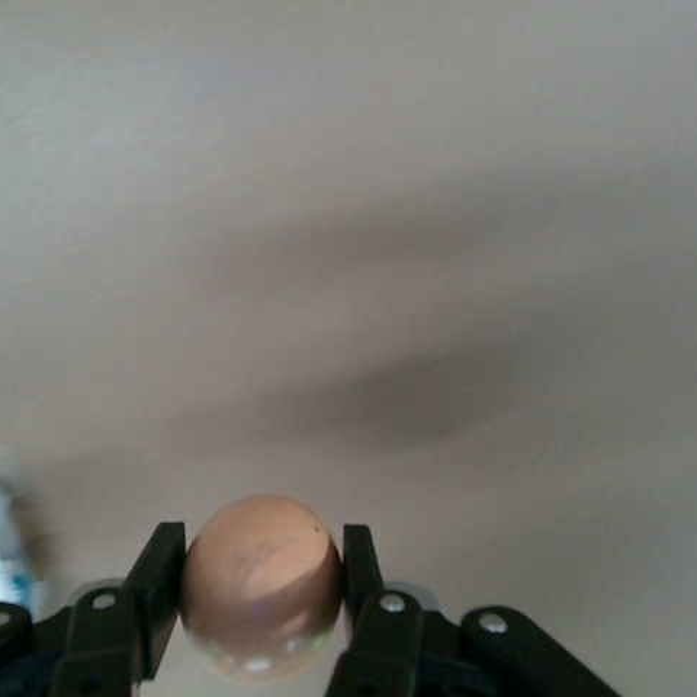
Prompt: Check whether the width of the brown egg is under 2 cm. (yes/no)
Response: no

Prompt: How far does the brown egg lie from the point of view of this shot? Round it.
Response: 13 cm

